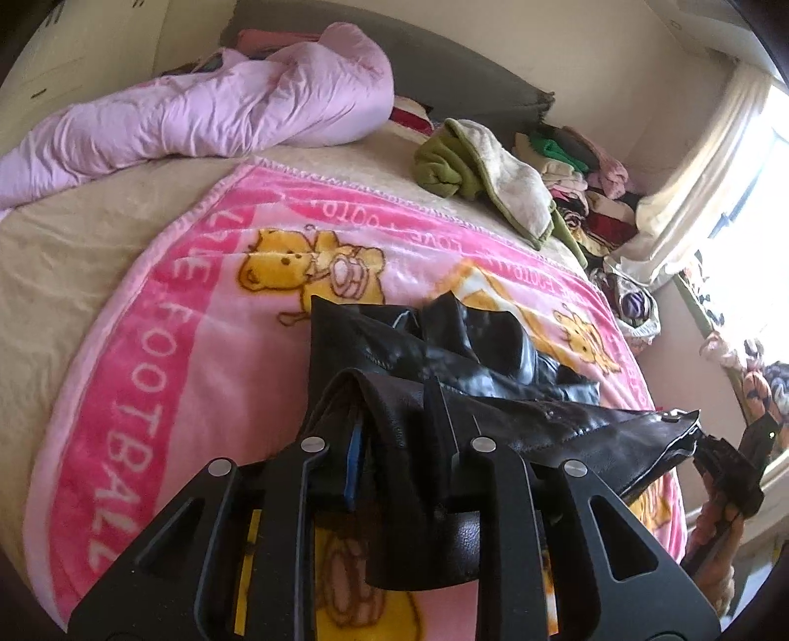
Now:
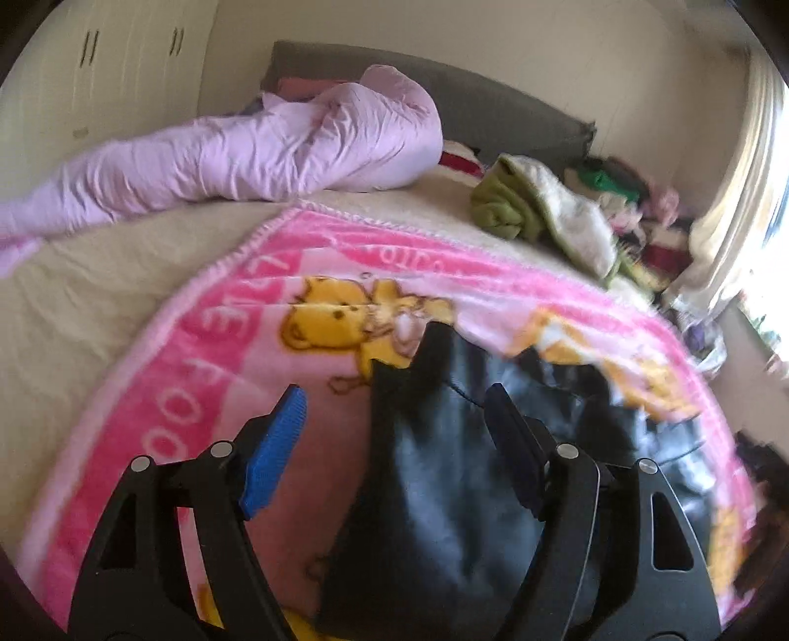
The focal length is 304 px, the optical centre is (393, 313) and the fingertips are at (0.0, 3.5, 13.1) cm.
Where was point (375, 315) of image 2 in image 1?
[316, 261]
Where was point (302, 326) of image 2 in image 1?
[256, 271]
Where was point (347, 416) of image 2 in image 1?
[293, 343]
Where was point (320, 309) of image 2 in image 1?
[270, 257]
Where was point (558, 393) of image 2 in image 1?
[473, 338]
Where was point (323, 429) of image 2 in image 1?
[275, 353]
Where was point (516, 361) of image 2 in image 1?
[435, 304]
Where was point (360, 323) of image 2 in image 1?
[303, 268]
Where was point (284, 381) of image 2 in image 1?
[243, 317]
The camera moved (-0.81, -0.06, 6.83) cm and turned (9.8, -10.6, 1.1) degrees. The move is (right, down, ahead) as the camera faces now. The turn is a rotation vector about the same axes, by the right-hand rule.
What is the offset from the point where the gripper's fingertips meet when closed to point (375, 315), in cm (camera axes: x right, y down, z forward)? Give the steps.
Same point in image 1: (316, 261)
Lens distortion: small
Without the rotation = (316, 261) rotated by (-9.8, 10.6, -1.1) degrees = (374, 315)
Shift in x = 374 − 375 = -1 px, too small to triangulate
Estimated depth ≈ 35.1 cm
Right of the camera = (x − centre x) × depth / focal length = (375 − 393) × 35.1 / 304 = -2.1 cm
Down from the camera = (y − centre y) × depth / focal length = (315 − 313) × 35.1 / 304 = 0.2 cm
Offset = (right, down, depth) − fingertips = (-2.1, 0.2, 35.1) − (0.0, 3.5, 13.1) = (-2.1, -3.3, 22.0) cm
If I closed now, would that point be between the fingertips? no
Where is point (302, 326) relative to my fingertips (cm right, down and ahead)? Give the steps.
Same point in image 1: (256, 271)
Lens distortion: too large to triangulate
Estimated depth ≈ 30.7 cm
Right of the camera ≈ -9.5 cm
Down from the camera ≈ 1.3 cm
Offset = (right, down, depth) − fingertips = (-9.5, 1.3, 30.7) − (0.0, 3.5, 13.1) = (-9.5, -2.2, 17.6) cm
If I closed now, would that point be between the fingertips? no
